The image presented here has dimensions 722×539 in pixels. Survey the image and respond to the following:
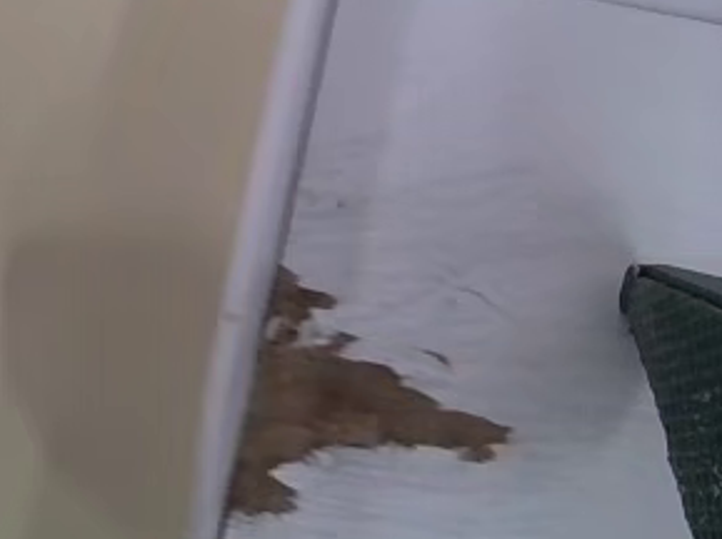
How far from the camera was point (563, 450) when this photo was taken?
0.356ft

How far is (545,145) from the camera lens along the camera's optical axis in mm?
107

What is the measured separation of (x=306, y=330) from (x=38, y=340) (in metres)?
0.029

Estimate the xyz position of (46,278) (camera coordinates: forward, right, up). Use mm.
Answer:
(104, -34, -1)

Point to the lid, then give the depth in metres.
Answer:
(620, 233), 0.109 metres

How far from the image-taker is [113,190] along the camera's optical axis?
105 millimetres

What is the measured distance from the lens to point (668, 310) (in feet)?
0.327

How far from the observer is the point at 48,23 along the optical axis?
0.107 m

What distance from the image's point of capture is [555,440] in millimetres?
108

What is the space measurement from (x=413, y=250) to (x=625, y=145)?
25 millimetres

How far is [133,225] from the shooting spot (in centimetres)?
10.4

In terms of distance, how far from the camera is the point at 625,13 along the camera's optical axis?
0.353 ft

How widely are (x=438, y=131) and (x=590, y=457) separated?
38mm

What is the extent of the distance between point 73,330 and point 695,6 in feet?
0.244

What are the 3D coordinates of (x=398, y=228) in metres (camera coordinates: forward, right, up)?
(0.106, 0.004, 0.004)
